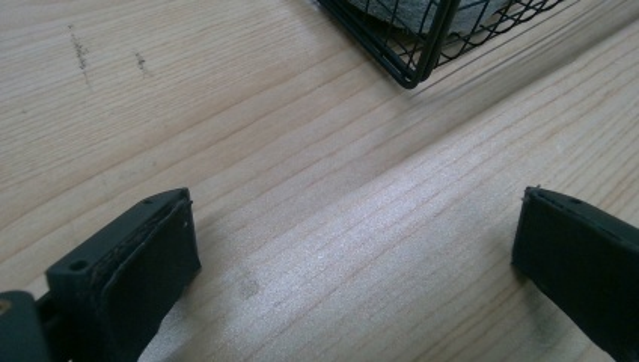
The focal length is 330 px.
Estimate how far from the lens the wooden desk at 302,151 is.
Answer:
About 4.6 inches
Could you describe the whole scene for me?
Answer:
The camera looks down on a pale surface with a wood grain, with a few dark smudges towards the upper left. Part of a wire basket with something grey and fabric-like inside shows at the top. Two gripper fingers come in from the lower left and right, with open space between them.
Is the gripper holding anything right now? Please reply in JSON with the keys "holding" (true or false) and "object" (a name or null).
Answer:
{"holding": false, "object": null}
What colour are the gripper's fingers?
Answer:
The gripper's fingers are black.
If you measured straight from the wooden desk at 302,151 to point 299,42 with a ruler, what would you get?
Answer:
About 2.2 inches
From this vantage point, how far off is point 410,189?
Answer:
About 4.3 inches
